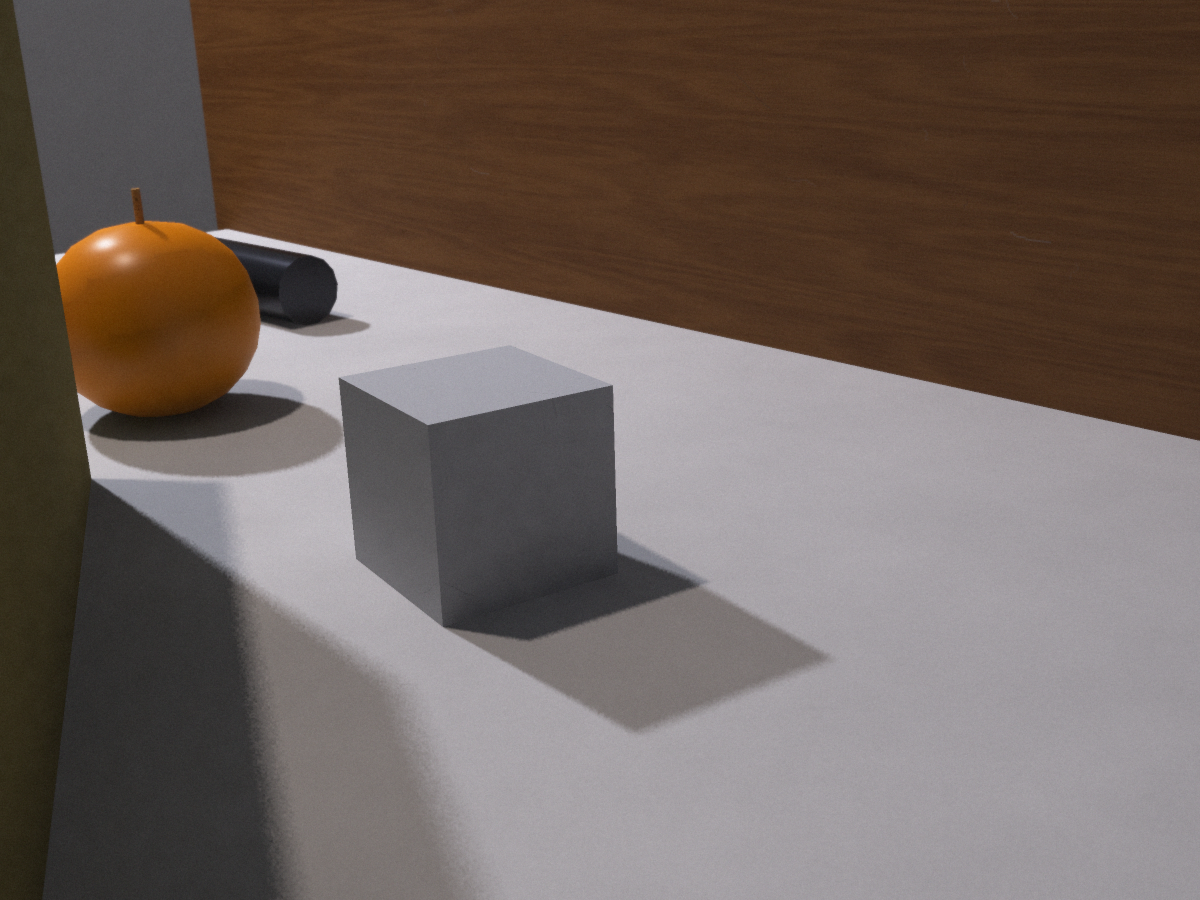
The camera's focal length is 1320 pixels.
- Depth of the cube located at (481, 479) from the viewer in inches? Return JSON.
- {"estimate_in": 10.1}
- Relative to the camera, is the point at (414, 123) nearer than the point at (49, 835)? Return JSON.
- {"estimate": false}
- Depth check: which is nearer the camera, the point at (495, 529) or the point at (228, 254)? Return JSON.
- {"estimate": "point at (495, 529)"}
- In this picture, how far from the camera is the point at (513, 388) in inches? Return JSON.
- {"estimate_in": 10.6}
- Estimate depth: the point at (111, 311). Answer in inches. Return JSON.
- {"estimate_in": 14.5}
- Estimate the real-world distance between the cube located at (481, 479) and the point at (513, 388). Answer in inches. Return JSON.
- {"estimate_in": 0.9}
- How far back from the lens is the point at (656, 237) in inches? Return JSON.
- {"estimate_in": 19.1}
